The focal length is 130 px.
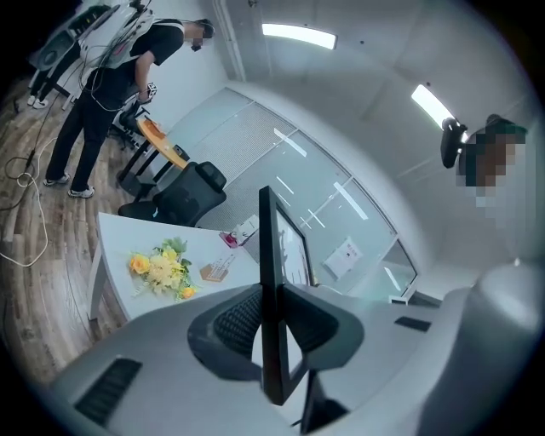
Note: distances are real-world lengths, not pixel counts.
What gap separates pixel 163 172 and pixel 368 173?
2.996 metres

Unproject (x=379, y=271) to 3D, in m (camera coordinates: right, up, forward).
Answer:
(1.505, -0.737, 1.422)

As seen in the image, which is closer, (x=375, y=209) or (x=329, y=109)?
(x=375, y=209)

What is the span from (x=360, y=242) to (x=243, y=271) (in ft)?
4.977

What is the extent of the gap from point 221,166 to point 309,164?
1.306 m

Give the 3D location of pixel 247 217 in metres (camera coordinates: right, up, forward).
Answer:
(-0.326, 0.018, 1.659)

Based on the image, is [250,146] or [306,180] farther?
[250,146]

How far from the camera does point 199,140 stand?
6.455 ft

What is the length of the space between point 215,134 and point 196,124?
67.5 cm

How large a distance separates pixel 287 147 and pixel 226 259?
1791 millimetres

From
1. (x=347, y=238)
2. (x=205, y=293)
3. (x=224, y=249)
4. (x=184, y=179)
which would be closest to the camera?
(x=205, y=293)

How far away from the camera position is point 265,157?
1.759 m

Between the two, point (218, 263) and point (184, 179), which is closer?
point (218, 263)

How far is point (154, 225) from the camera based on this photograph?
0.396 meters

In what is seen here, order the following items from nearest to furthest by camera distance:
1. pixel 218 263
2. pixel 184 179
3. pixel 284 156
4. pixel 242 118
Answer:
pixel 218 263 < pixel 184 179 < pixel 284 156 < pixel 242 118

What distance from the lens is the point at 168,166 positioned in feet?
4.733

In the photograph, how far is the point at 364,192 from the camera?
5.096 feet

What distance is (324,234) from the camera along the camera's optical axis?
153.6 cm

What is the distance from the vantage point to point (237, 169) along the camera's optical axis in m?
1.780

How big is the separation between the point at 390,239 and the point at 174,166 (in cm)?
363.8

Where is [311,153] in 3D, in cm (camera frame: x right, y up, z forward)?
(56.5, 94.8, 170.1)

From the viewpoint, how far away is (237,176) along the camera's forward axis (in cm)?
176.4

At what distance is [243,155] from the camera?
1807mm
